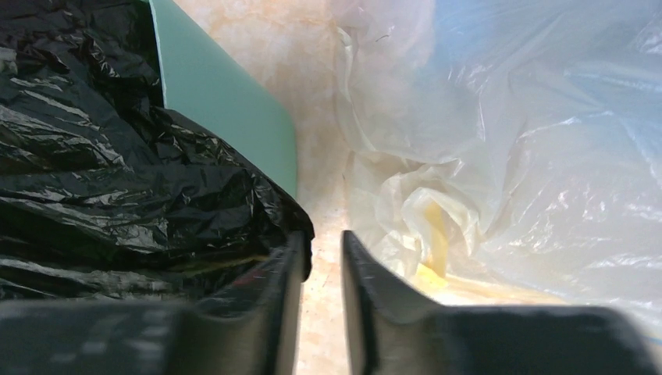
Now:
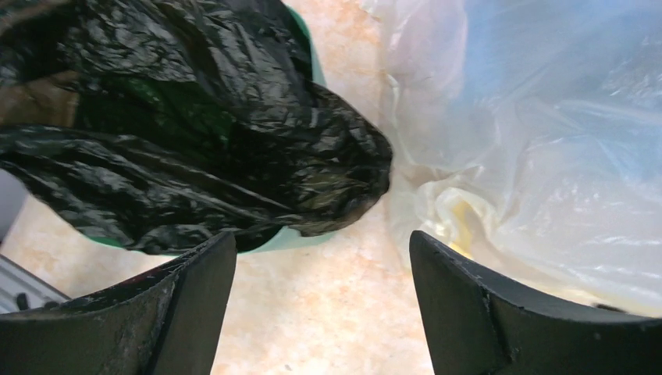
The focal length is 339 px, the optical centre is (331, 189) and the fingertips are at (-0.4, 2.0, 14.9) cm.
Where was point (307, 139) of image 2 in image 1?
[141, 223]
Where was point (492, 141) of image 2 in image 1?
[474, 134]
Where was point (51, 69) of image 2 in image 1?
out of view
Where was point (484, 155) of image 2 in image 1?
[463, 150]
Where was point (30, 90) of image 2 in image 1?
out of view
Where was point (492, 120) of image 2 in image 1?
[474, 105]
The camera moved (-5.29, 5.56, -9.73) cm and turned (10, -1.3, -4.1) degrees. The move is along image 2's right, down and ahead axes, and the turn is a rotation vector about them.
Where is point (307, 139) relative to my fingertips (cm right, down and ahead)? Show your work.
In image 1: (141, 223)
Lens distortion: small
With the camera's turn undone = (141, 223) rotated by (-10, 1.3, 4.1) degrees = (141, 270)
Disparity in x = 141 - 307 = -166 px
Pixels from centre = 141 - 331 = -190 px
Depth = (focal length × move right - pixels from centre × move ahead) / disparity = (339 × (-5.29) - (-190) × (-9.73)) / (-166) = (-1793.31 - 1848.7) / (-166) = -3642.01 / (-166) = 21.9 cm
Right of the camera = (x - centre x) × depth / focal length = (307 - 331) × 21.9 / 339 = -1.6 cm
Down from the camera = (y - centre y) × depth / focal length = (139 - 189) × 21.9 / 339 = -3.2 cm
Offset = (right, down, depth) - fingertips = (-1.6, -3.2, 21.9) - (-0.4, 2.0, 14.9) = (-1.2, -5.2, 7.0) cm
Between the fingers? no
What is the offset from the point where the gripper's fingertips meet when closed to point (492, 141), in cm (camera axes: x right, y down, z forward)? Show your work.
In image 1: (474, 134)
Lens distortion: small
With the camera's turn undone = (474, 134) rotated by (-10, 1.3, 4.1) degrees = (483, 204)
Disparity in y = 204 - 141 = 63 px
Pixels from centre = 204 - 189 = 15 px
Depth = (focal length × move down - pixels from centre × move ahead) / disparity = (339 × 5.56 - 15 × (-9.73)) / 63 = (1884.84 - (-145.95)) / 63 = 2030.79 / 63 = 32.2 cm
Right of the camera ≈ 15.5 cm
Down from the camera ≈ -4.6 cm
Offset = (right, down, depth) - fingertips = (15.5, -4.6, 32.2) - (-0.4, 2.0, 14.9) = (15.9, -6.6, 17.3) cm
Between the fingers? no
